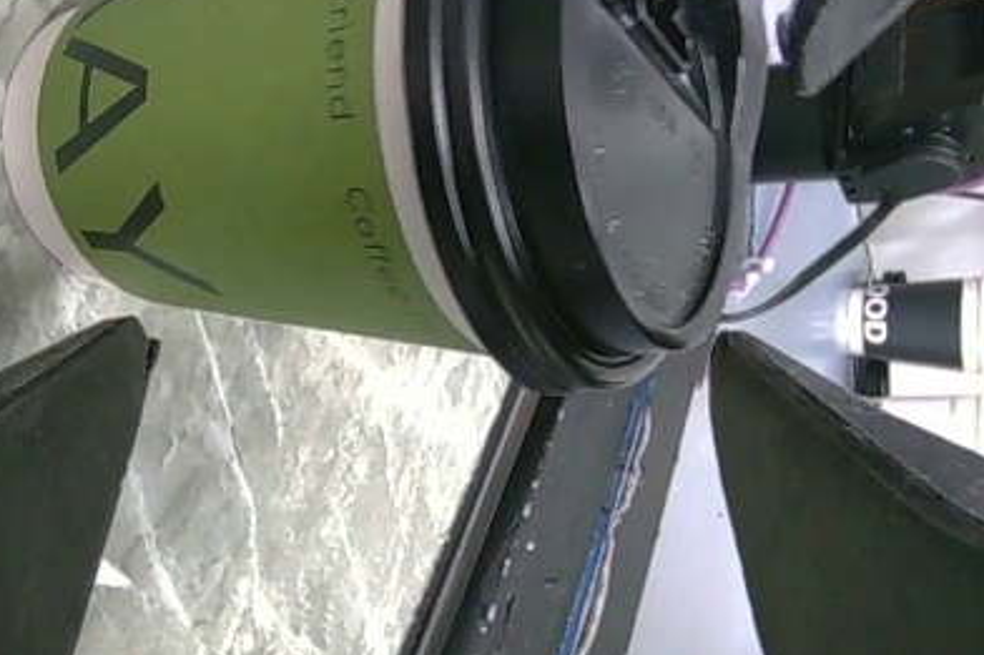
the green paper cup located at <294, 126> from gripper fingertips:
4.0 cm.
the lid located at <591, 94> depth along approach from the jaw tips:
0.6 cm.
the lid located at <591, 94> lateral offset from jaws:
Right 2.1 cm.
